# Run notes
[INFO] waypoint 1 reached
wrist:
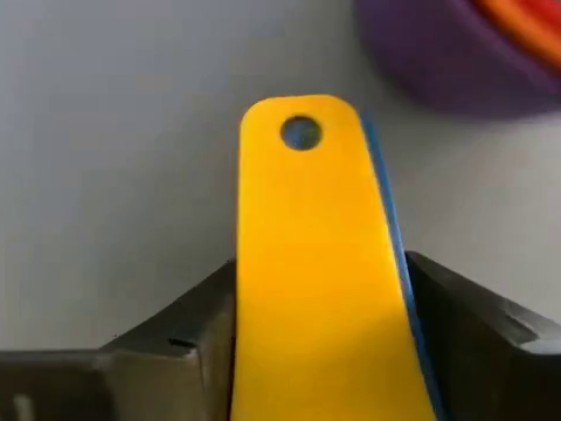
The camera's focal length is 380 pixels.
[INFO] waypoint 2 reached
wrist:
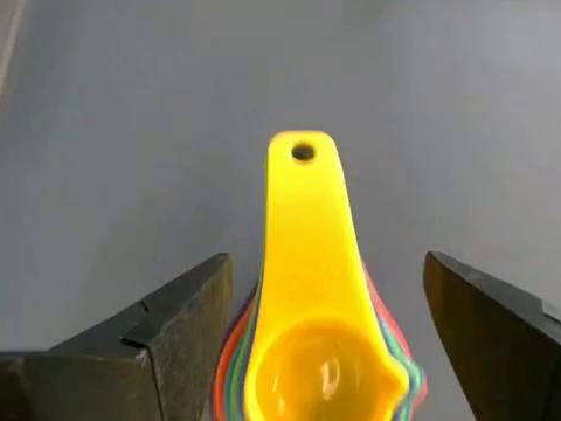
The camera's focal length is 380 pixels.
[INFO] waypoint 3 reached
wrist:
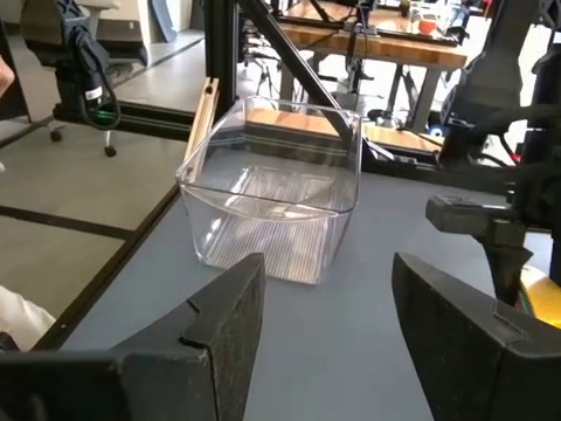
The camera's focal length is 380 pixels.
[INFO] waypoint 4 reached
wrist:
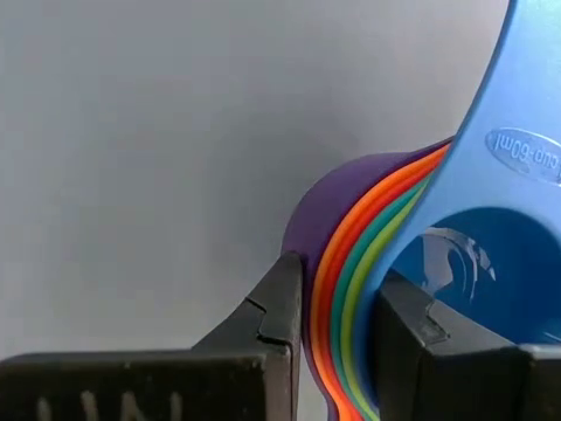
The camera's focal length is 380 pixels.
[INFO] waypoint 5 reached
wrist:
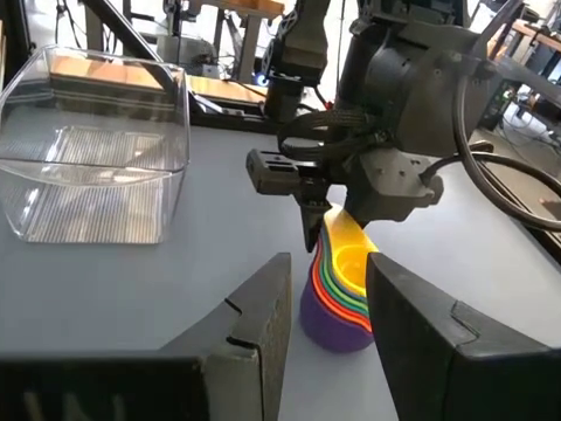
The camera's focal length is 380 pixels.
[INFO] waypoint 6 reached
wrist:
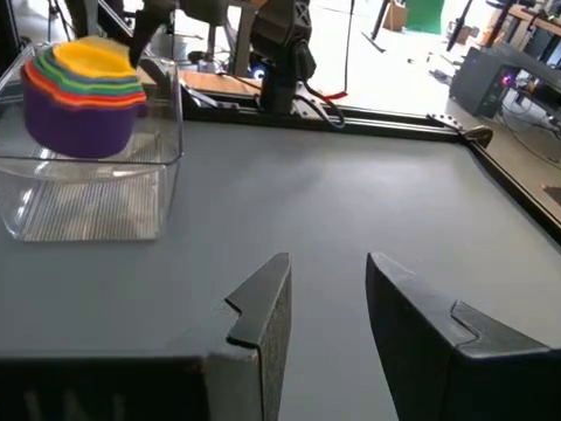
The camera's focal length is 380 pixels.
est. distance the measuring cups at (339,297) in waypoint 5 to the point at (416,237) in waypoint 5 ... 0.24 metres
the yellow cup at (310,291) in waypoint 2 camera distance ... 0.09 metres
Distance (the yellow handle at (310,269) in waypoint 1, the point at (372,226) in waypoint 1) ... 0.02 metres
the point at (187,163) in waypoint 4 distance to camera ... 0.14 metres
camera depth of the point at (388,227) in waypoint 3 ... 0.45 metres
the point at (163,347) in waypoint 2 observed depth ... 0.06 metres
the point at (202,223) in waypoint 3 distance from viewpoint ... 0.34 metres
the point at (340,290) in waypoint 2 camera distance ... 0.09 metres
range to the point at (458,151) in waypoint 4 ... 0.08 metres
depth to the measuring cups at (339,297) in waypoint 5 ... 0.28 metres
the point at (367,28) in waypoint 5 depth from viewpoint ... 0.26 metres
